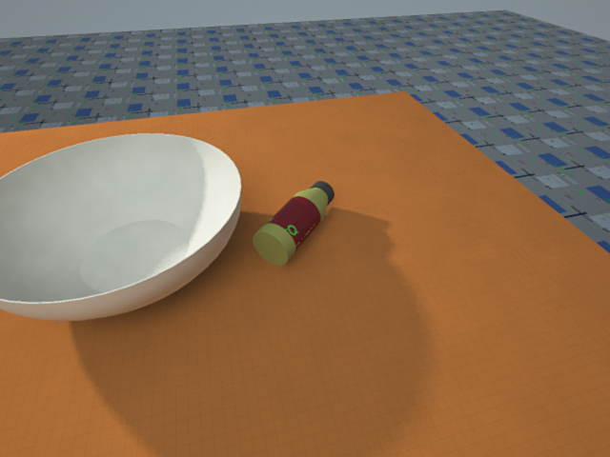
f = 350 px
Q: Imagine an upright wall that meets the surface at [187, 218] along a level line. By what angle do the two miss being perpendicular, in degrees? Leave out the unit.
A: 28
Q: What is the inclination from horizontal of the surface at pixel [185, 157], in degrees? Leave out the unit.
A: 68
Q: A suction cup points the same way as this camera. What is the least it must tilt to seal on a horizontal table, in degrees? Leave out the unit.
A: 48
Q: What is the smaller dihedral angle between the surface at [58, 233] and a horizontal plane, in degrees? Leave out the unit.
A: 34
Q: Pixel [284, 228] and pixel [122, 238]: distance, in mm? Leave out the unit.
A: 190
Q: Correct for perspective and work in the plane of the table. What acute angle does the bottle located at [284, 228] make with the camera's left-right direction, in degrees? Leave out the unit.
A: 59
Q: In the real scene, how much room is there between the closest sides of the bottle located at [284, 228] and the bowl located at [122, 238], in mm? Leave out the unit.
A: 22
